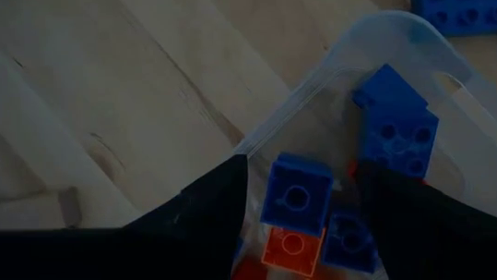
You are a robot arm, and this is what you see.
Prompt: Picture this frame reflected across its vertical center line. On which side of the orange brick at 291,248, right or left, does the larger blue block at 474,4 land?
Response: Left

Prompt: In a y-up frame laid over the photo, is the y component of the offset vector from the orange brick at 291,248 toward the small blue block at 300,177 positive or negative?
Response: Positive

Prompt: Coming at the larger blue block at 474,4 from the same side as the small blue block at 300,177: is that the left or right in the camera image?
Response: Left

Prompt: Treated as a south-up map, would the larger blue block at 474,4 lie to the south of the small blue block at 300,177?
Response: Yes

